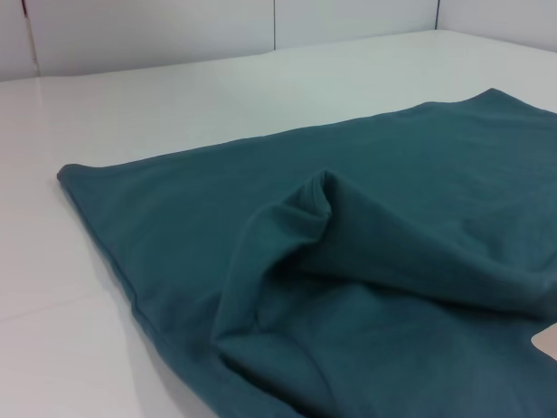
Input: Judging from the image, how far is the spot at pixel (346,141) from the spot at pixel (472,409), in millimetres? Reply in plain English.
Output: The direct distance between the spot at pixel (346,141) and the spot at pixel (472,409) works out to 357 millimeters.
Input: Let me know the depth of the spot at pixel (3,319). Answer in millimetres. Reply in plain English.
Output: The z-distance from the camera to the spot at pixel (3,319) is 317 millimeters.
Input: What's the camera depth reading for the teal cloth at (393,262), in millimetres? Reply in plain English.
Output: Relative to the camera, the teal cloth at (393,262) sits at a depth of 311 millimeters.
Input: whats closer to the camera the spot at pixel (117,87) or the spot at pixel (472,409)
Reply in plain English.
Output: Between the spot at pixel (117,87) and the spot at pixel (472,409), the one that comes first in depth is the spot at pixel (472,409).
